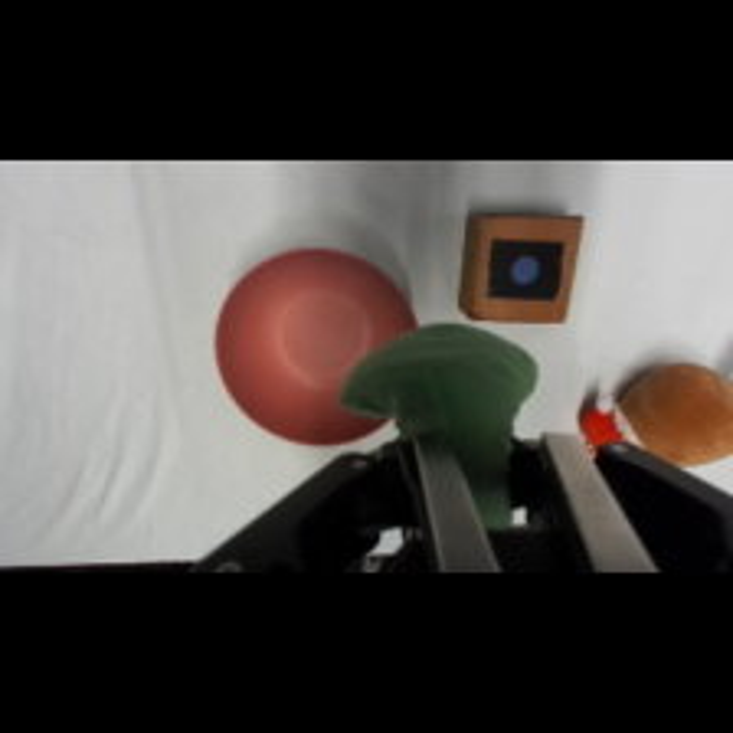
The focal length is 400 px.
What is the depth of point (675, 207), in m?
0.35
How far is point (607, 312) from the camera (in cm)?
38.1
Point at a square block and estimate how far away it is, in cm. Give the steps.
Position in the image: (515, 269)
Endpoints: (465, 264), (573, 271)
Span in pixels = sqrt((573 - 465)^2 + (271 - 264)^2) = 108 px
Actual span: about 8.9 cm
Depth = focal length * actual span / span in pixels = 400 * 8.9 / 108 = 33.0 cm
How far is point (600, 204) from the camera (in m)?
0.35
